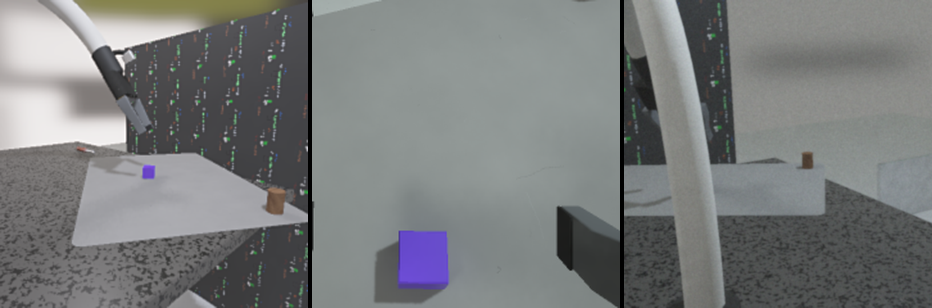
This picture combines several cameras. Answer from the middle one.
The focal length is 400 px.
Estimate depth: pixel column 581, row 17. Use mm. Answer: ~399 millimetres.
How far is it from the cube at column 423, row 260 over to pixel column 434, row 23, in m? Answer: ~0.221 metres.
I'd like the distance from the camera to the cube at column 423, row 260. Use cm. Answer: ~25.9 centimetres.
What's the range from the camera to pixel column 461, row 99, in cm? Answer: ~34.4 centimetres.
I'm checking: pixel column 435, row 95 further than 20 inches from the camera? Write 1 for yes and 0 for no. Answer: 0
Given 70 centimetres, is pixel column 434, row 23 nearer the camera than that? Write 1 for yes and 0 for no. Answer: 1
